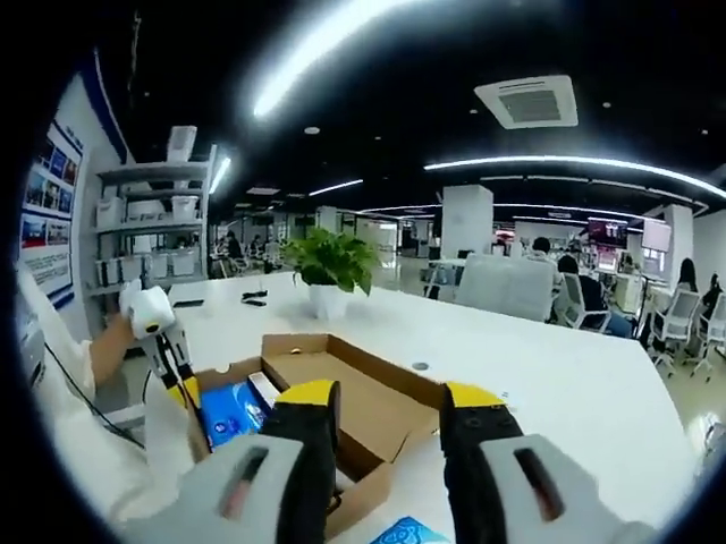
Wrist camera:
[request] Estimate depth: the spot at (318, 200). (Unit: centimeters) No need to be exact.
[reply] 534 centimeters
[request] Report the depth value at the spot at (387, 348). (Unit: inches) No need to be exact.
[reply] 25 inches
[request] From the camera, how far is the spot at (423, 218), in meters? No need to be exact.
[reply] 5.37 meters
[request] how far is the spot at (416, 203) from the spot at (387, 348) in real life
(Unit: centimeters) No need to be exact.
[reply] 495 centimeters
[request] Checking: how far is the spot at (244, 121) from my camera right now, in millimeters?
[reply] 2352 millimeters
